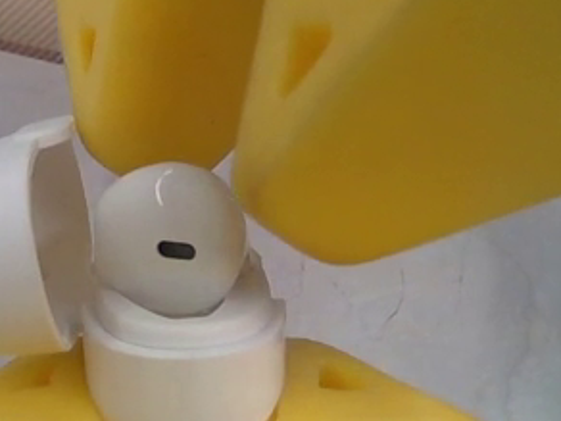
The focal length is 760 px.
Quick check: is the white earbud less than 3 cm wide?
Yes.
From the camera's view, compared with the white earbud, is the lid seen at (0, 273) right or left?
Left.
